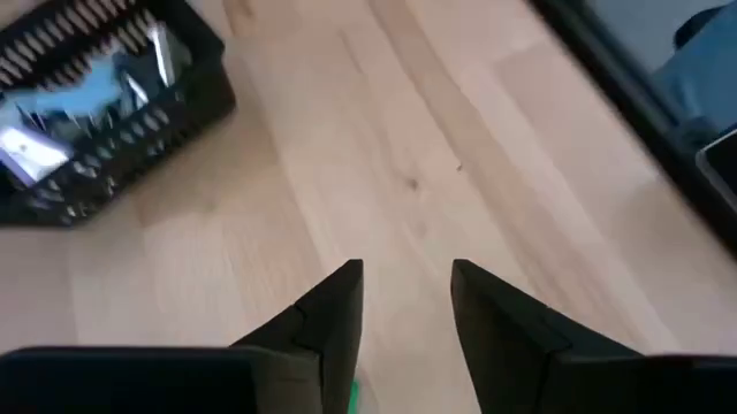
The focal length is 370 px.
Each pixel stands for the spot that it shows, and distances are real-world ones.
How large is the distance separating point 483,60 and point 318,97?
108 millimetres

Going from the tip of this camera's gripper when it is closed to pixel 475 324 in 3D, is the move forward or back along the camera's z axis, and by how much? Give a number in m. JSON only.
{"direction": "back", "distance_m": 0.024}

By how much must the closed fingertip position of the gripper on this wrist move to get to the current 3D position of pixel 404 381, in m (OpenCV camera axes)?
(0.006, 0.064, 0.072)

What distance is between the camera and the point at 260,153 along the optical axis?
0.232m

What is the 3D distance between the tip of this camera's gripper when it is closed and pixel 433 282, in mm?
90

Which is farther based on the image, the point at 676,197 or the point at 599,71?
the point at 599,71

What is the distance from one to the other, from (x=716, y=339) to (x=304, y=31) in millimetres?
292

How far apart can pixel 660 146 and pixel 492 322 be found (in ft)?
0.631

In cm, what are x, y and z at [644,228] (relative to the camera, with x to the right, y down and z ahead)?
(14.2, 0.9, 19.2)

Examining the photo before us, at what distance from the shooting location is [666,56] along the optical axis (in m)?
0.217

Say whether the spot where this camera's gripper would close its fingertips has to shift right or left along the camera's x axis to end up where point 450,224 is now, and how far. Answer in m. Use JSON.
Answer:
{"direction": "right", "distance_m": 0.033}

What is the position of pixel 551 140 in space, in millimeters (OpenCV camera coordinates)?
(103, -40, 213)

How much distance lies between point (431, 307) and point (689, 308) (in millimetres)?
123

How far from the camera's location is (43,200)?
191 millimetres

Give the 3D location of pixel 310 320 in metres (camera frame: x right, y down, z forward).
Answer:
(-0.011, 0.020, 0.068)

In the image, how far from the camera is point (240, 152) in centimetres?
23.4

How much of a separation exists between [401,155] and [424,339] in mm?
103

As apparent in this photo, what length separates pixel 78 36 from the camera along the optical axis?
233mm

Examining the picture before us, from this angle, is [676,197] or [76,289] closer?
[676,197]

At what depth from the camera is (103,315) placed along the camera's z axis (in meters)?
0.209

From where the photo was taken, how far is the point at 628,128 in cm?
21.0

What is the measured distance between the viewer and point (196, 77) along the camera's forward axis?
19.6 cm

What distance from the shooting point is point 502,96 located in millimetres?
226

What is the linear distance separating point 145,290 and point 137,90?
4.41 inches

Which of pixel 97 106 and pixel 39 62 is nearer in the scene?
pixel 97 106
